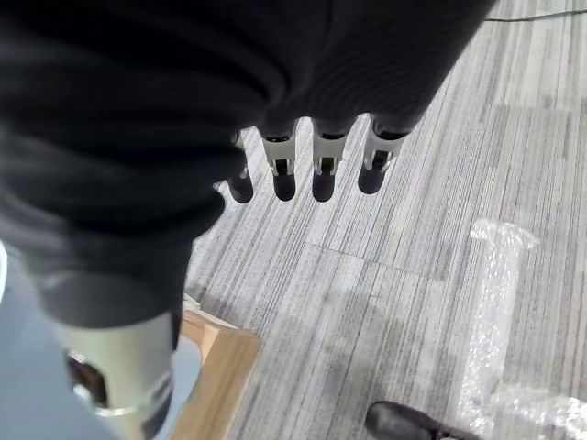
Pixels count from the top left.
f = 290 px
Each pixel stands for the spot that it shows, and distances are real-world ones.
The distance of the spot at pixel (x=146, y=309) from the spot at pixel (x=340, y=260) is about 57 cm.
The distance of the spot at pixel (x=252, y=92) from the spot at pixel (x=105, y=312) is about 6 cm.
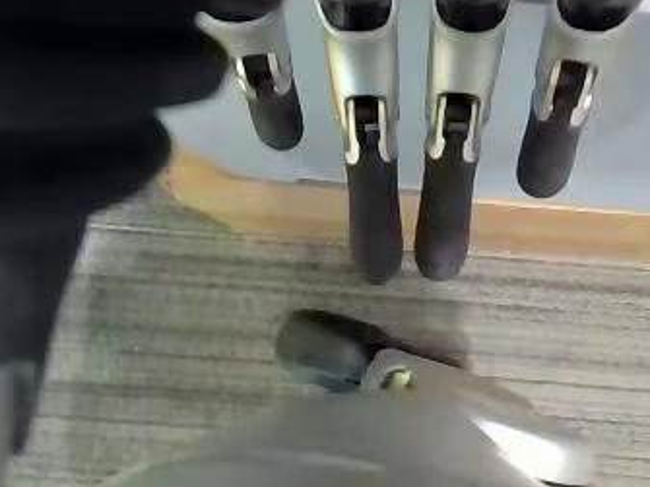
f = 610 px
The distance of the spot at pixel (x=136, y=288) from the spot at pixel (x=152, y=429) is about 13 cm.
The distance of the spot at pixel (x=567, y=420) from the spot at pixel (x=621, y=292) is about 13 cm.
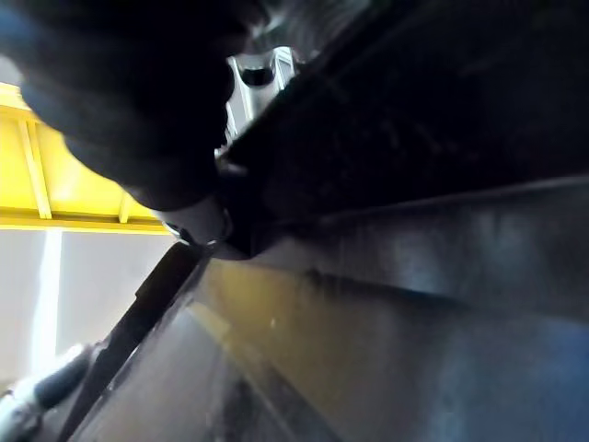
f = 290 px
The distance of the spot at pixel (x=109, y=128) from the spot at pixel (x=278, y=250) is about 6 cm.
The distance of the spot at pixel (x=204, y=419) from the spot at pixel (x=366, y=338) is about 6 cm.
